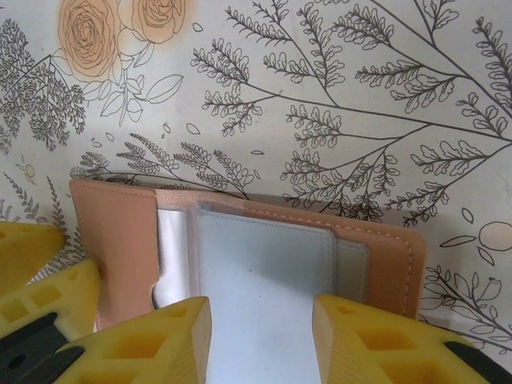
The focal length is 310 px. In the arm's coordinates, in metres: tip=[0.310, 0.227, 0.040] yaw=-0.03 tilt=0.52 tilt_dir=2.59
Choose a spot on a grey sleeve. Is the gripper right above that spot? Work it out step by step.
Grey sleeve: pixel (264, 264)
Going straight down, the gripper lands at: (288, 280)
Error right in the image: about -0.010 m
Error up in the image: about 0.005 m
Image right, in the arm's axes = (cos(yaw), sin(yaw)) = (cos(-0.03), sin(-0.03)) = (1.000, -0.030)
Image up, in the arm's axes = (-sin(yaw), cos(yaw)) = (0.030, 1.000)
Move = error right * image right + error up * image up = -0.010 * (1.000, -0.030) + 0.005 * (0.030, 1.000) = (-0.010, 0.005) m
New position = tip + move = (0.310, 0.227) + (-0.010, 0.005) = (0.300, 0.232) m
Length of the move = sqrt((-0.010)^2 + 0.005^2) = 0.011 m
Lined up (within 0.02 m)? 0.011 < 0.02, so yes
